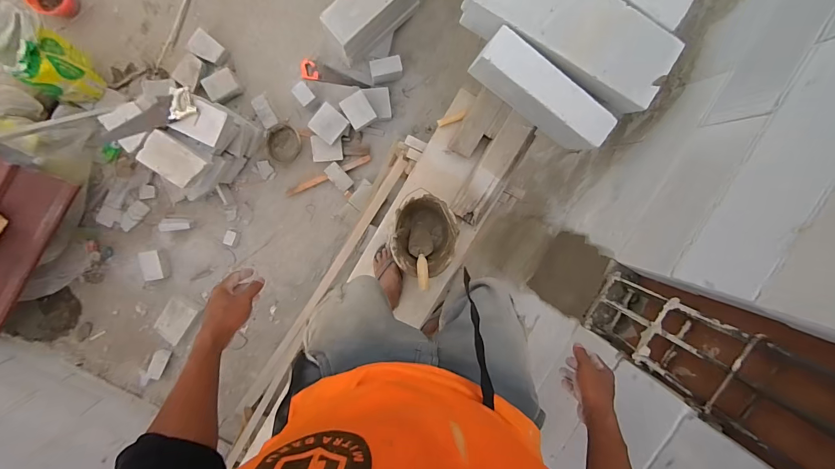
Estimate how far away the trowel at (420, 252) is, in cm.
123.8
